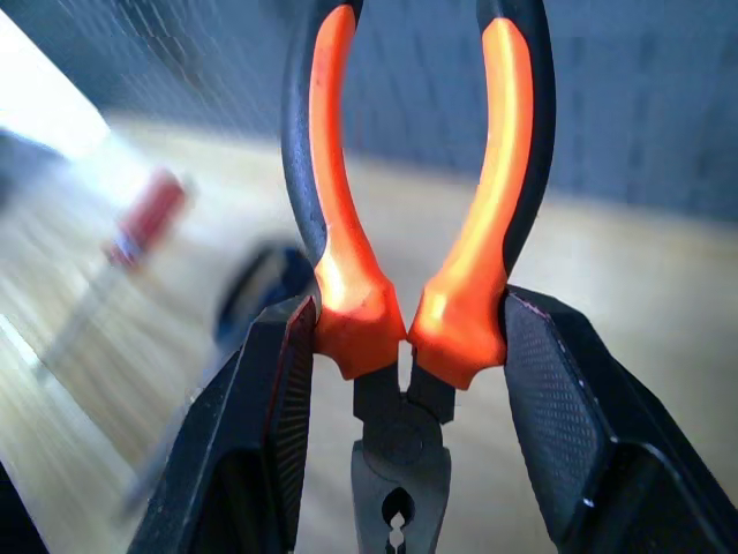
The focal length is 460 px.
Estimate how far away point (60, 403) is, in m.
0.326
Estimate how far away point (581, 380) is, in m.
0.065
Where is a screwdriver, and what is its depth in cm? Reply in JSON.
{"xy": [147, 222], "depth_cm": 40.1}
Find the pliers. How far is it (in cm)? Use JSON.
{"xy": [400, 461], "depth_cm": 9.2}
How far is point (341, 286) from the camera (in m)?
0.090
